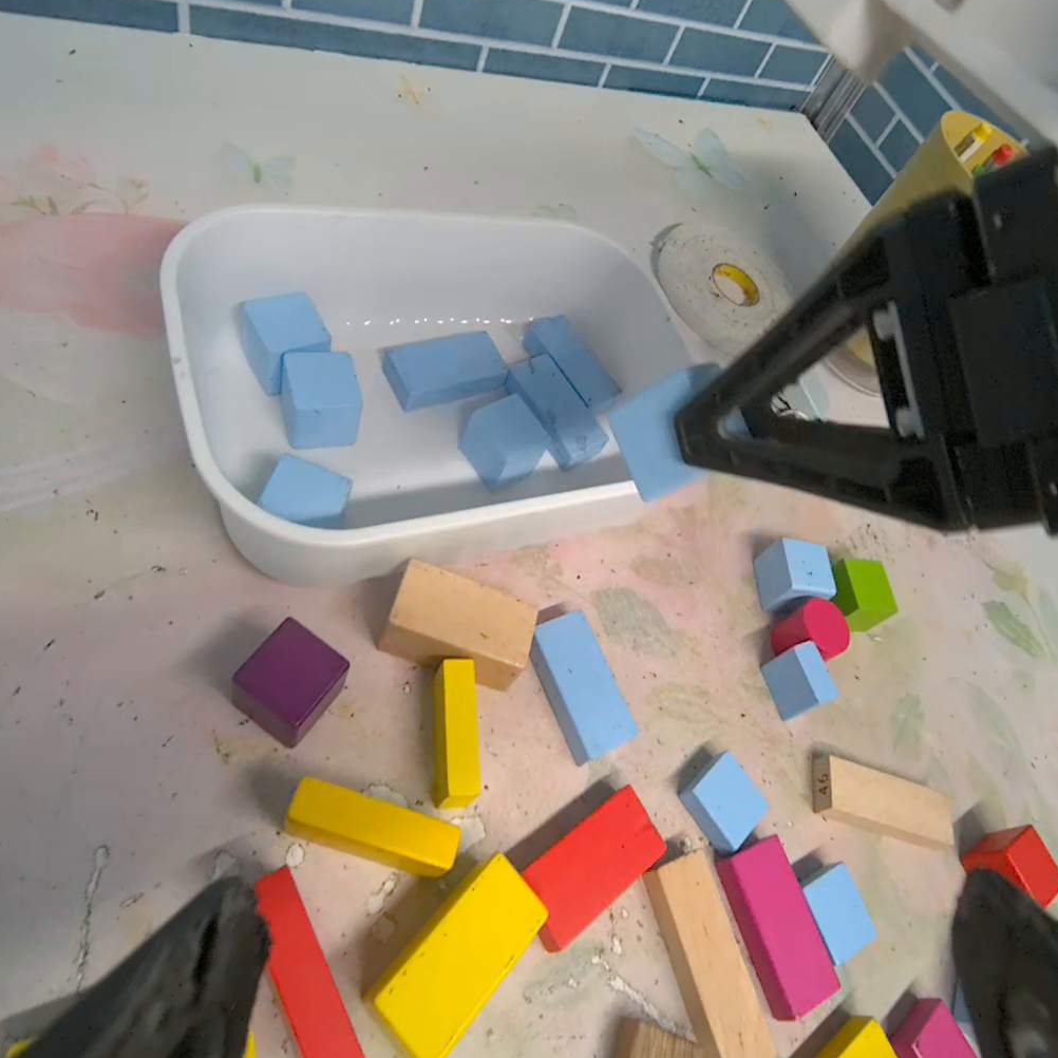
Would the gripper, opening to 0.06 m, be wide enough for the glossy purple cube at (290, 679)? Answer yes or no.
Answer: Yes
Keeping the bare-wood brick at (459, 621) where it is, which way must the glossy purple cube at (290, 679) be moved to reach it, right or left?
Answer: Right
